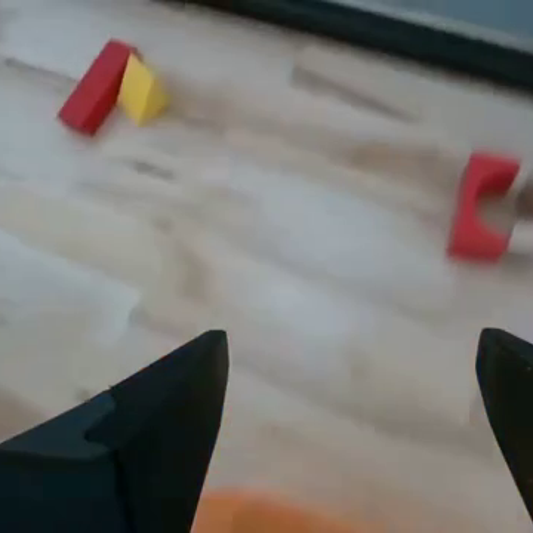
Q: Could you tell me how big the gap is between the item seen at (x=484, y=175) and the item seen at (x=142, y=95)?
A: approx. 21.7 cm
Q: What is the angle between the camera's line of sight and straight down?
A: approx. 22 degrees
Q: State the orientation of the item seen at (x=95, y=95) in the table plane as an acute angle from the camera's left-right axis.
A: approx. 64 degrees
